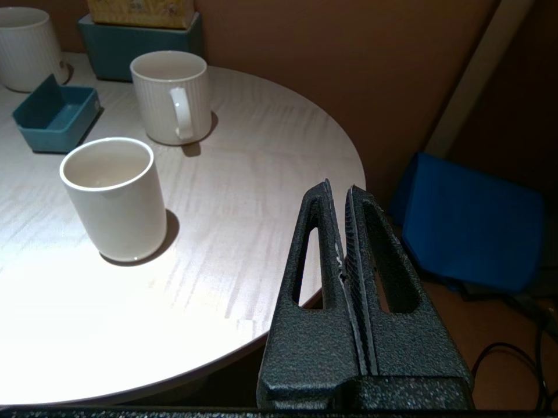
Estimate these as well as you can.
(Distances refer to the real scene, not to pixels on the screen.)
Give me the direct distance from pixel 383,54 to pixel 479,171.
Roughly 34.3 centimetres.
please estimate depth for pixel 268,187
Roughly 47.2 centimetres.
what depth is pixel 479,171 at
Roughly 80.2 centimetres.
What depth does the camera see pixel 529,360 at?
Roughly 61.8 centimetres.
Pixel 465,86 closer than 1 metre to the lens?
Yes.
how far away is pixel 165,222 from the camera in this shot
Roughly 38.8 centimetres.
